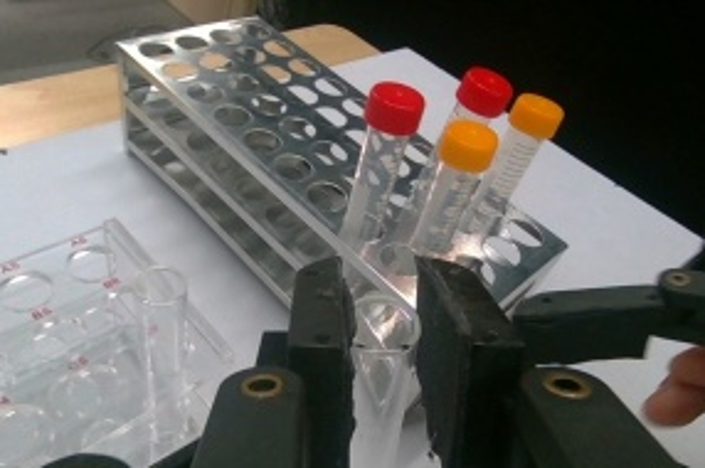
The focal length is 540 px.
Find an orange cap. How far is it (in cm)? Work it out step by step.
Position in the image: (469, 146)
Endpoints: (442, 137), (493, 154)
Apparent size = sqrt((493 - 442)^2 + (154 - 137)^2) = 54 px
Real size: about 2.0 cm
Depth = focal length * real size / apparent size = 540 * 2.0 / 54 = 20.0 cm
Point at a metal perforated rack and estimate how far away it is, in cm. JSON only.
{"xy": [242, 126], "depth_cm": 26.3}
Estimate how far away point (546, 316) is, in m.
0.148
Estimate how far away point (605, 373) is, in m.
0.310
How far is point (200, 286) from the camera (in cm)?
28.7
